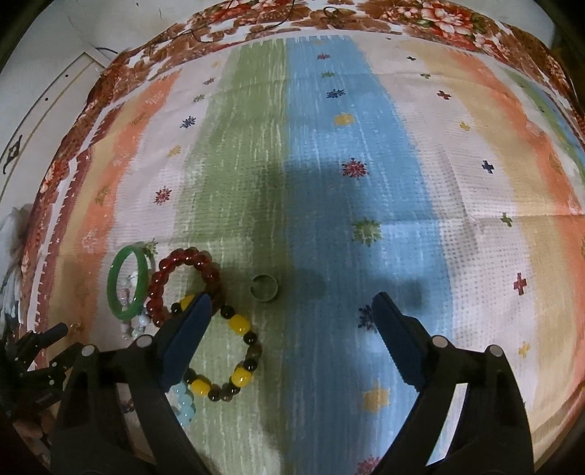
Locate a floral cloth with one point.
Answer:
[420,18]

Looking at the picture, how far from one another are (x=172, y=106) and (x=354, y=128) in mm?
287

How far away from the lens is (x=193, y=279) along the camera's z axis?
165 mm

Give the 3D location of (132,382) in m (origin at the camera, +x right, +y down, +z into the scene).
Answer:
(-0.050, 0.046, 0.045)

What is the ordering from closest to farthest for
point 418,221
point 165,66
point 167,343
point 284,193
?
point 167,343 → point 418,221 → point 284,193 → point 165,66

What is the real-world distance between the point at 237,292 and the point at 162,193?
0.140 metres

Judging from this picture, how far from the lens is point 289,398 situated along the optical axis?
0.122m

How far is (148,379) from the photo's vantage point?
0.049m

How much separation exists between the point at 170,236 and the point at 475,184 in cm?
28.4

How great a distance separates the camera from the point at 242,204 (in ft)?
0.600

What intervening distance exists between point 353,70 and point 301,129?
0.145 m

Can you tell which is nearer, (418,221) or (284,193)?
(418,221)

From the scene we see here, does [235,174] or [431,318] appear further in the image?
[235,174]

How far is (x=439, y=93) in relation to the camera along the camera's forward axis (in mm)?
198

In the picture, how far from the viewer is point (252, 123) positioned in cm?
22.0

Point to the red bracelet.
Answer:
[182,259]

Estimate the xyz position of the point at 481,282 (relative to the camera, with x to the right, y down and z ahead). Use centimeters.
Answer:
(14.3, 3.5, 12.2)

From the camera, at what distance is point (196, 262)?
165 mm

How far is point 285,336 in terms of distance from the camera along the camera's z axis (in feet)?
0.456

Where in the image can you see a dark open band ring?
(264, 288)
